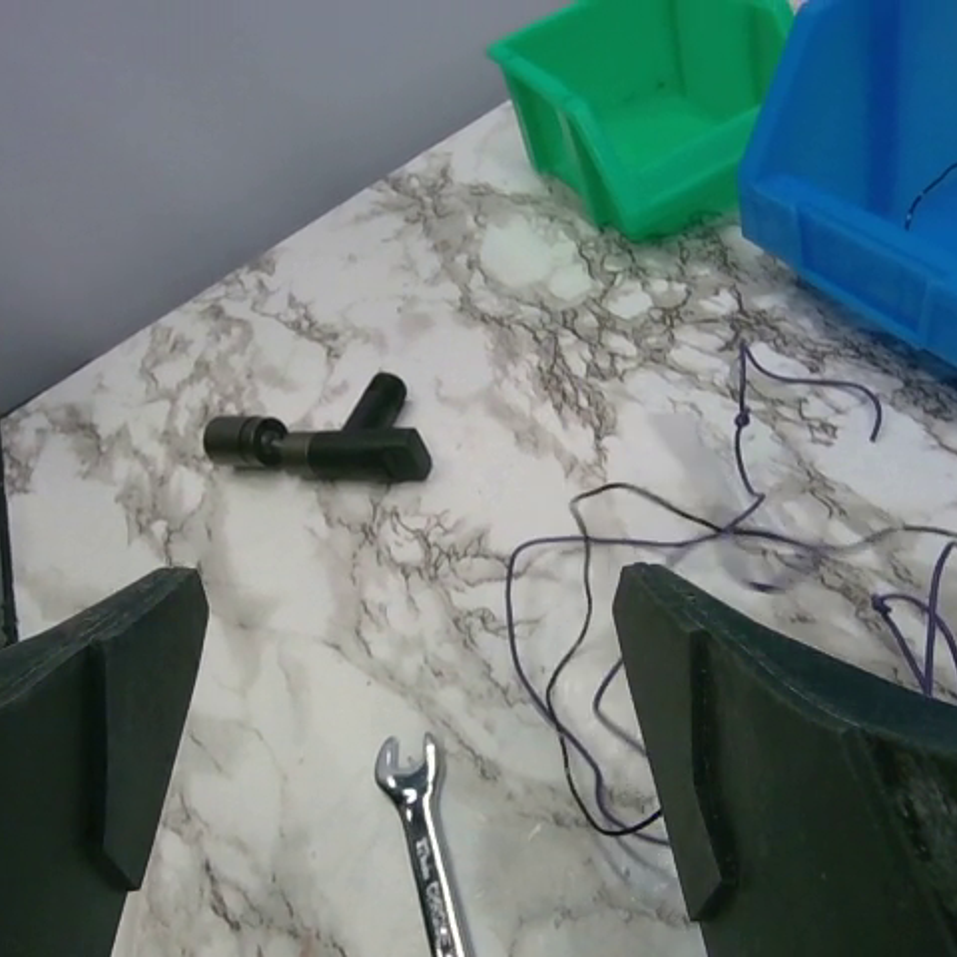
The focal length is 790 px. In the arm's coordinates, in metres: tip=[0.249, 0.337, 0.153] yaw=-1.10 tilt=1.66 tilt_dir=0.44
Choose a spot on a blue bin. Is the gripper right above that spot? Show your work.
Blue bin: pixel (906, 164)
Where the gripper would land: (570, 847)
Offset right in the image ≈ 0.199 m
Offset up in the image ≈ 0.257 m
Image right, in the arm's axes = (cos(yaw), sin(yaw)) = (cos(-1.10), sin(-1.10)) = (0.454, -0.891)
Image up, in the arm's axes = (-sin(yaw), cos(yaw)) = (0.891, 0.454)
Move = offset right * image right + offset up * image up = 0.199 * (0.454, -0.891) + 0.257 * (0.891, 0.454) = (0.319, -0.061) m
Target = tip + move = (0.249, 0.337) + (0.319, -0.061) = (0.568, 0.276) m
Length of the move = sqrt(0.319^2 + (-0.061)^2) = 0.325 m
Lined up (within 0.02 m)? 0.325 >= 0.02, so no
